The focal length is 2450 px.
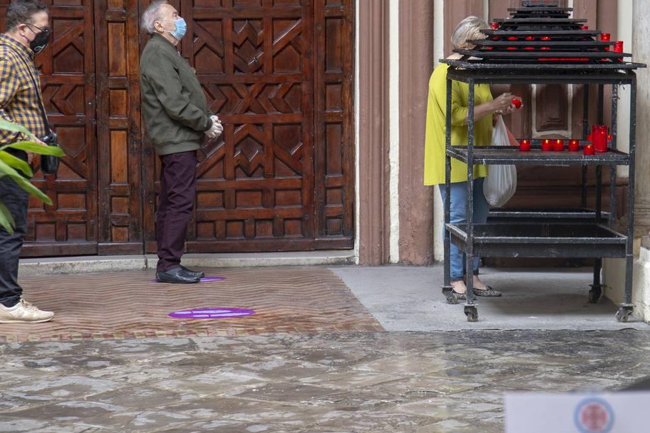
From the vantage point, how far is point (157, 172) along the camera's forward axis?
17.8 metres

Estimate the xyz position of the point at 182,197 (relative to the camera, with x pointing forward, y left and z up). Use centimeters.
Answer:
(1592, 92, 13)

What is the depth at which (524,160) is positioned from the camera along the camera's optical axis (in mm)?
13363

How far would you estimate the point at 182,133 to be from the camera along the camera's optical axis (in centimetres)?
1575

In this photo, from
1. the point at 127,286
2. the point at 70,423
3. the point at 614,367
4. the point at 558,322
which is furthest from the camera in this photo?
the point at 127,286

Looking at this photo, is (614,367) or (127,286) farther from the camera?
(127,286)

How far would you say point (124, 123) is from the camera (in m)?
17.7

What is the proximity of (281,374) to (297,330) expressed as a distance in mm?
1978

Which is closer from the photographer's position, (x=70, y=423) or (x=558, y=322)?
(x=70, y=423)

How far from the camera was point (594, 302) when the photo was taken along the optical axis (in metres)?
15.0

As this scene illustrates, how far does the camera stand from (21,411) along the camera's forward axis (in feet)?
33.2

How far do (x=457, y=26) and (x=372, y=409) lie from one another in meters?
6.02

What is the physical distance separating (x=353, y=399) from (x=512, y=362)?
1.53 meters

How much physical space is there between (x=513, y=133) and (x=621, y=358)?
5338 mm

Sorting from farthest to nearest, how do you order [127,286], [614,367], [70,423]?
[127,286] > [614,367] > [70,423]

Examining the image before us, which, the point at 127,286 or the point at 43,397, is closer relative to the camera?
the point at 43,397

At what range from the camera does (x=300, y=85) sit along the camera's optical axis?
1796cm

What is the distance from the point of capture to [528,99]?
1706 centimetres

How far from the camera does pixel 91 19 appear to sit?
57.2ft

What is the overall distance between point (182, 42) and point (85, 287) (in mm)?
2375

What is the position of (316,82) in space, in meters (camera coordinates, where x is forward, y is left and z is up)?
(17.96, 0.07, 0.98)

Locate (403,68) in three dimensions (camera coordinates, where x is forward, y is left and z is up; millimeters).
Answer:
(17246, -551, 1041)

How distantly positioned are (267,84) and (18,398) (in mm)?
7572
